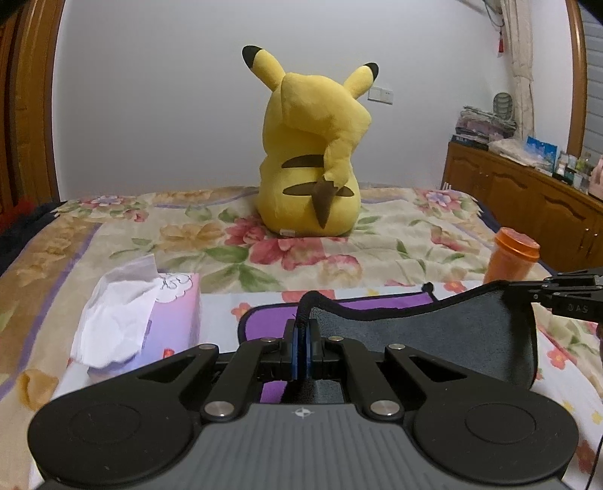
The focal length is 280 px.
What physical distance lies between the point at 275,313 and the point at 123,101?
4.928ft

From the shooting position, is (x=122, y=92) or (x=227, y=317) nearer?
(x=227, y=317)

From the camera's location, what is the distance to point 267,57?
21.45 inches

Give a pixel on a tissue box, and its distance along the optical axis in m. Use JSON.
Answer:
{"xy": [150, 313], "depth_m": 0.232}

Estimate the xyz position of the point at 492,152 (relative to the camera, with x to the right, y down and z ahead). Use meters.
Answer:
(1.138, -0.658, 1.329)

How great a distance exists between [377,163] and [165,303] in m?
1.655

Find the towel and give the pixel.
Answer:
[444, 339]

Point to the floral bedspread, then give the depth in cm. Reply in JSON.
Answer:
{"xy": [211, 233], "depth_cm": 58.4}

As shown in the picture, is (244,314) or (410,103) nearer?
(244,314)

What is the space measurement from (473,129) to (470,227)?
3.786ft

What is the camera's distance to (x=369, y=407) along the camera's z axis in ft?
0.193

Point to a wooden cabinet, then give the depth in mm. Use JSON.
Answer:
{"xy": [527, 203], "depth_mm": 1108}

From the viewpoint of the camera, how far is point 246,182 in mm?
1499

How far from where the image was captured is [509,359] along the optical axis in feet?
0.689

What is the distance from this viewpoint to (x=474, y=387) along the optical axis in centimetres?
6.2

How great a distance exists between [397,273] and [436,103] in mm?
1610

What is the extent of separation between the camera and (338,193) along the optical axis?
565 millimetres

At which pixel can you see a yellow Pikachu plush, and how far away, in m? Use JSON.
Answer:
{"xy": [312, 158], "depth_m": 0.543}

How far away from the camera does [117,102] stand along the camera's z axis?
3.527 feet

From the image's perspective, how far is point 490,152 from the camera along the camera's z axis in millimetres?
1339

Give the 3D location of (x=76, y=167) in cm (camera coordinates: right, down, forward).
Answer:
(-133.5, -54.8, 117.0)

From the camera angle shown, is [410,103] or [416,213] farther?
[410,103]
